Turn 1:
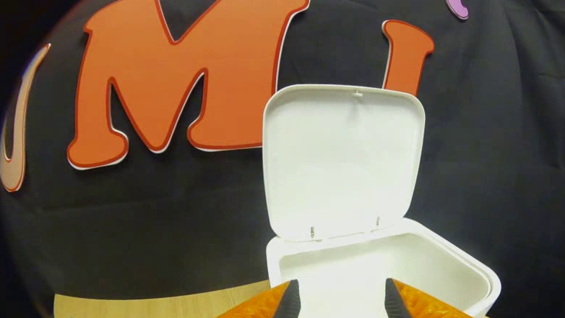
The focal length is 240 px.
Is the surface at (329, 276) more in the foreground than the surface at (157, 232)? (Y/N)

Y.

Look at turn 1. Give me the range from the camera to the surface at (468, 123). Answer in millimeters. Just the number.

461

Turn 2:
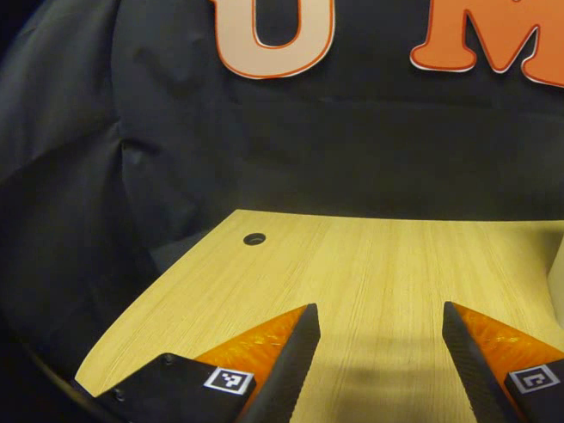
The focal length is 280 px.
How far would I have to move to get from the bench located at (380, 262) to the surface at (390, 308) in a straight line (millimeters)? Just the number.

123

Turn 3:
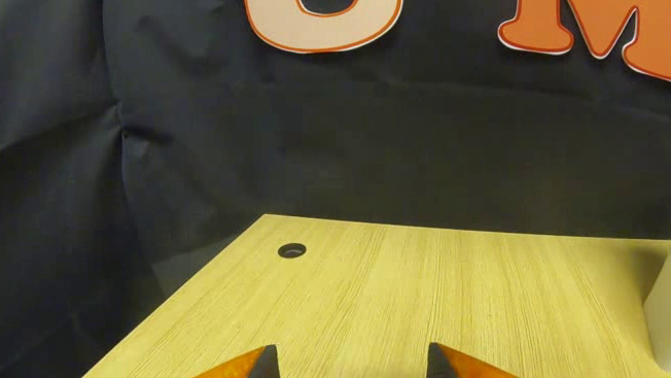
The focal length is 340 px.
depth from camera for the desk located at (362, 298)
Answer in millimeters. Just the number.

455

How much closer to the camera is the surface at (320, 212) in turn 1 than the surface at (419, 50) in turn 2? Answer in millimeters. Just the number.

105

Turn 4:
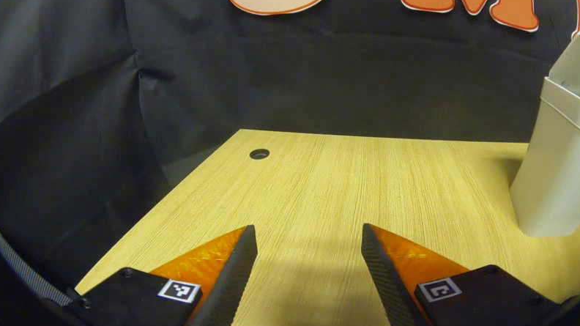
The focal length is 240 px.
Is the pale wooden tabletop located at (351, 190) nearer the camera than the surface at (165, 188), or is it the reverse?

pale wooden tabletop located at (351, 190)

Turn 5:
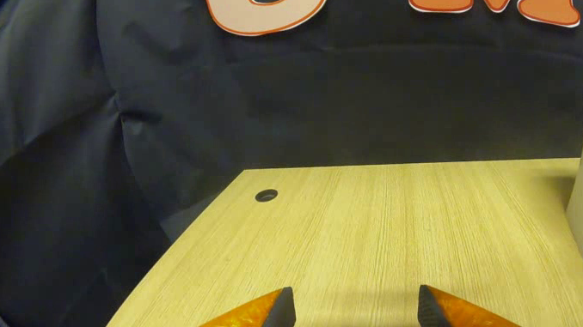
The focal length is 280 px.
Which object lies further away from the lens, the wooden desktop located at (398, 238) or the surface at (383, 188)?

surface at (383, 188)

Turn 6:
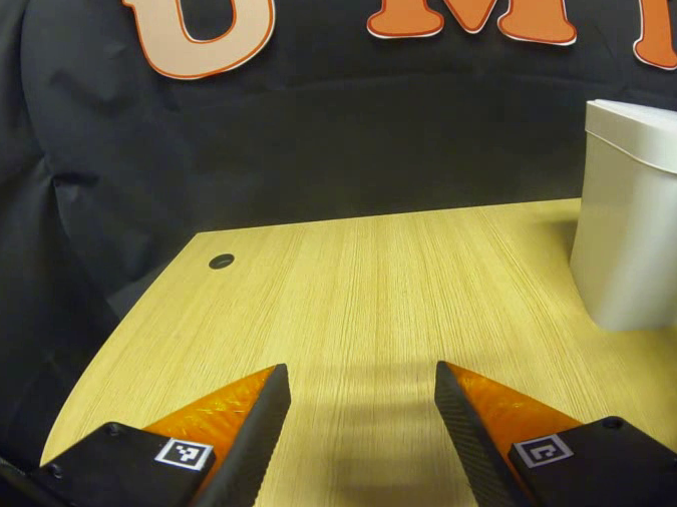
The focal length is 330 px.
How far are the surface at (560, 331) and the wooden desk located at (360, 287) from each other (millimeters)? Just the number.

298

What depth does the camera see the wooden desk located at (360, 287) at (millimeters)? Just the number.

483

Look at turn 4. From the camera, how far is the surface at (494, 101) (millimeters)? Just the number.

413

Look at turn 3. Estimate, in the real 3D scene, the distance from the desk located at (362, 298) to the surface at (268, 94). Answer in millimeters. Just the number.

417

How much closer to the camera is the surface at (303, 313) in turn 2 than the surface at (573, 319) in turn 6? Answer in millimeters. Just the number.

203

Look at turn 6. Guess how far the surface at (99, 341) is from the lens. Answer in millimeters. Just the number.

548

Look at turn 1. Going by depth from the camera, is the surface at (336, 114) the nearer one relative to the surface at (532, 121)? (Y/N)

Y.

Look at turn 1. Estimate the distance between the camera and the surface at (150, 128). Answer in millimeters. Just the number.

292

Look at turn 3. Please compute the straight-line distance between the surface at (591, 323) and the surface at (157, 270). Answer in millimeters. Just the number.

803

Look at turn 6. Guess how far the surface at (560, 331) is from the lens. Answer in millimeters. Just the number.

335

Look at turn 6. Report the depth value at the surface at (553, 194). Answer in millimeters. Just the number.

578

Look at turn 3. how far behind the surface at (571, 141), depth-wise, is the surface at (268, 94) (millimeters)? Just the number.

115

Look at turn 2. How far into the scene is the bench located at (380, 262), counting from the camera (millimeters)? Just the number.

487

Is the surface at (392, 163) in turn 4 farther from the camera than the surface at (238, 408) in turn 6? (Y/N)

Y.

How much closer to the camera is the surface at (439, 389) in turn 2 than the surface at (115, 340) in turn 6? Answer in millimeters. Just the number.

204

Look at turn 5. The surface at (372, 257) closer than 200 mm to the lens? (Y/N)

N.

